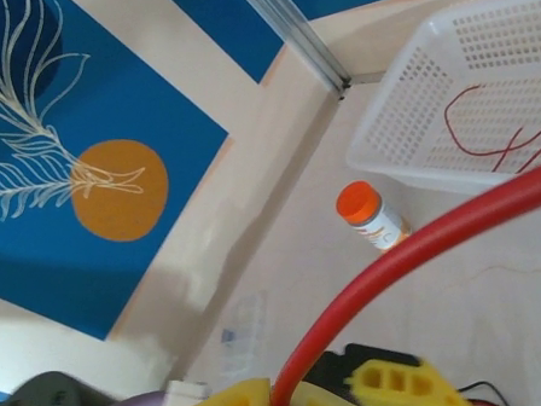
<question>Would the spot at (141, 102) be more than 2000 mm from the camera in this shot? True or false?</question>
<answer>false</answer>
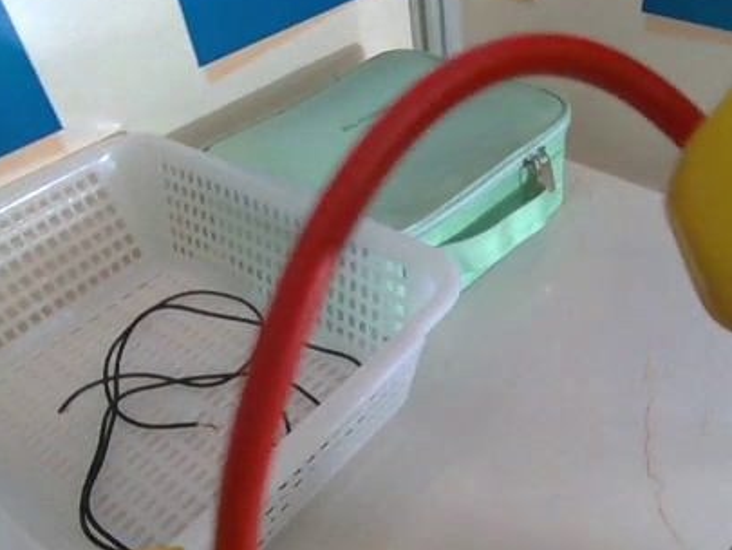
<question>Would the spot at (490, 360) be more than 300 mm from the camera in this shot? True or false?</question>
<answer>true</answer>
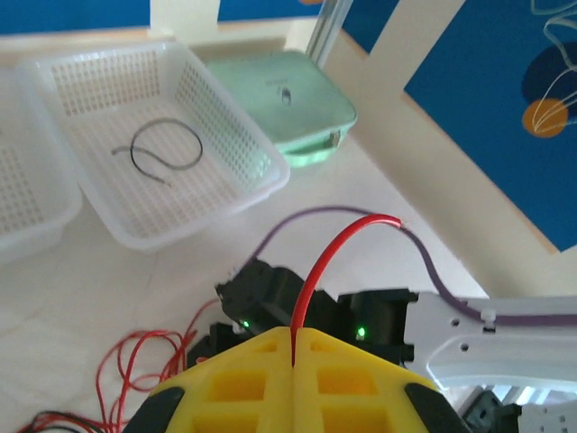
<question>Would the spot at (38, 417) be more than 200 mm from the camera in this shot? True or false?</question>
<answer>true</answer>
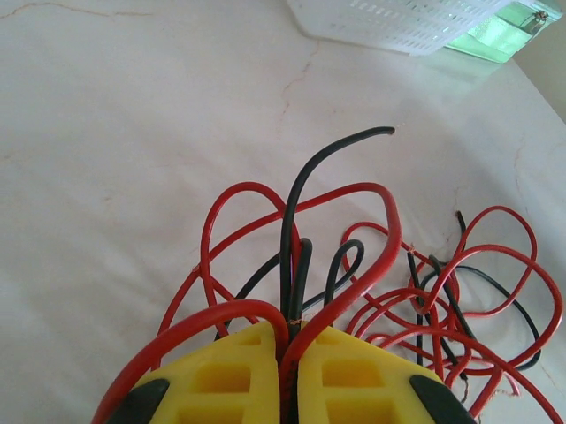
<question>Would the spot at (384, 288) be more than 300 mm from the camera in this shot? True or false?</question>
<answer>false</answer>
